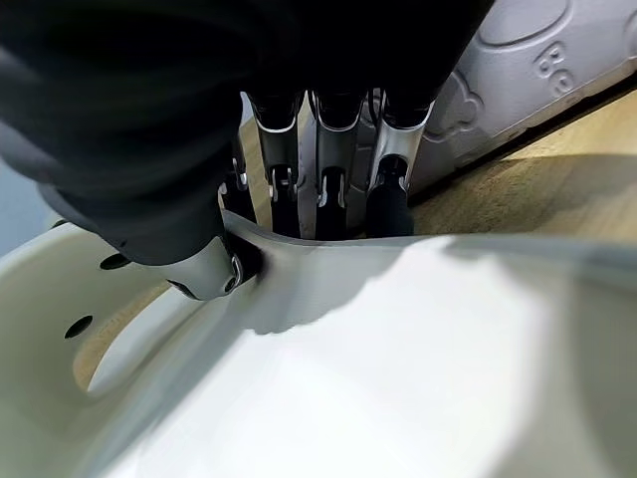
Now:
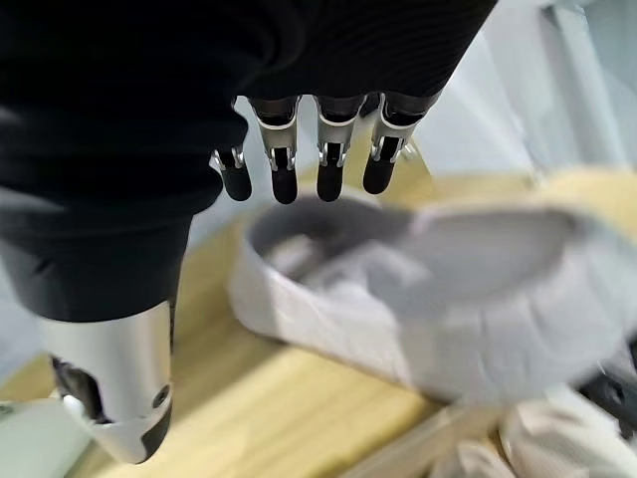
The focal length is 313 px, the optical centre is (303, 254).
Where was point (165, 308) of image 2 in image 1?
on the gripper
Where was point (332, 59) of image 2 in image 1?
on the gripper
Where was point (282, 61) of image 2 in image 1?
on the gripper
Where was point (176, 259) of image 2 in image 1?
on the gripper
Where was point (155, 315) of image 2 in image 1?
on the gripper
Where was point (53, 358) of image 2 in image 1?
on the gripper
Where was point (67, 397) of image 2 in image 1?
on the gripper
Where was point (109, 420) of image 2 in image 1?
on the gripper
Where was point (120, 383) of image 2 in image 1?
on the gripper
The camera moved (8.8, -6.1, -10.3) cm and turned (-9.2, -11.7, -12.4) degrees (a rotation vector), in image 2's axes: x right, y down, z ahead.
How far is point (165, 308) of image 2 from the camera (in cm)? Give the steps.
In image 1: it moves with the camera, so can't triangulate
Estimated depth ≈ 7.1 cm
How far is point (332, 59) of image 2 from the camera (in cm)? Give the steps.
In image 1: it moves with the camera, so can't triangulate
Estimated depth ≈ 7.0 cm
